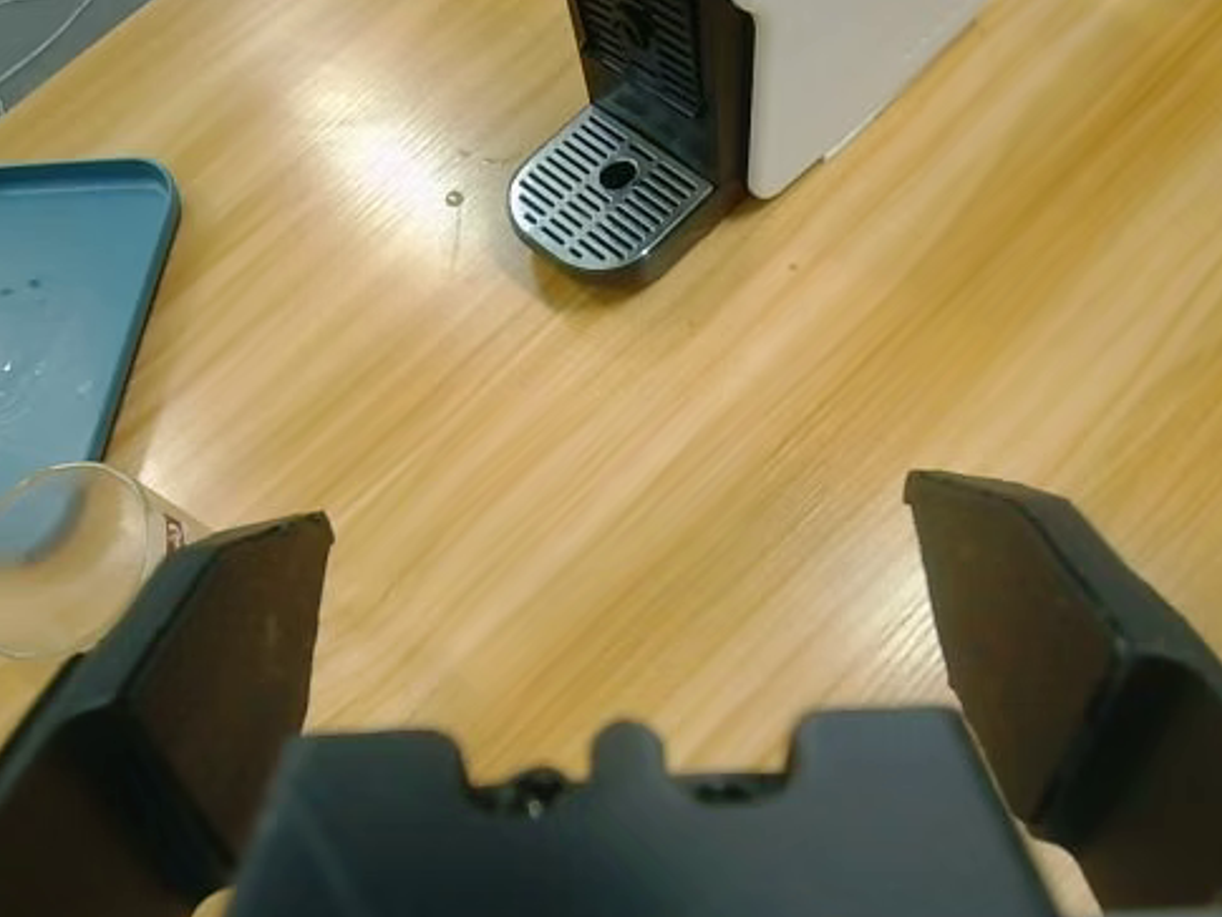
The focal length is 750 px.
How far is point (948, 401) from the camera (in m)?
0.33
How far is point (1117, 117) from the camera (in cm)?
36.2
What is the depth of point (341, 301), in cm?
38.2
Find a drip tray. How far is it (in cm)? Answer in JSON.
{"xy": [595, 200], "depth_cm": 35.4}
